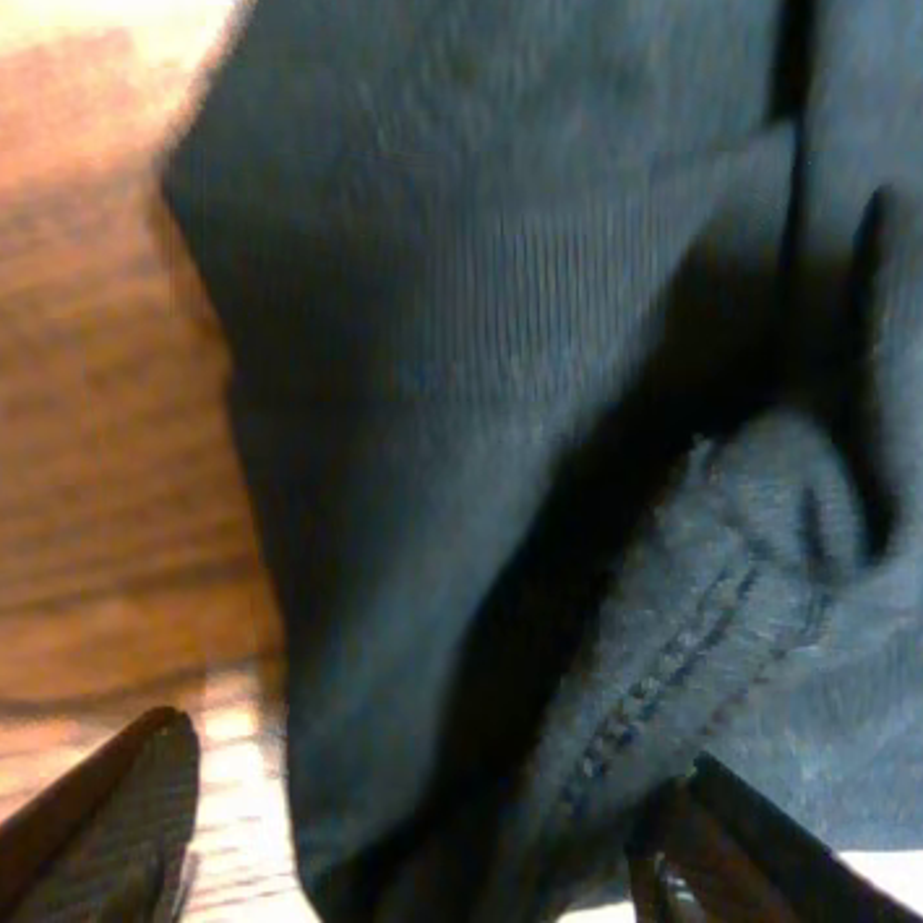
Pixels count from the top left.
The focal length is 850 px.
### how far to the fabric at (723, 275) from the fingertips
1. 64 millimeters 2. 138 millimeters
1.

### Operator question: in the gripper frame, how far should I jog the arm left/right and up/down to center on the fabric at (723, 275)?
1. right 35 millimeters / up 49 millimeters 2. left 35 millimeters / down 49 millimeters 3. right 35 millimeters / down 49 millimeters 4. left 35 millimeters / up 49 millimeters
1.

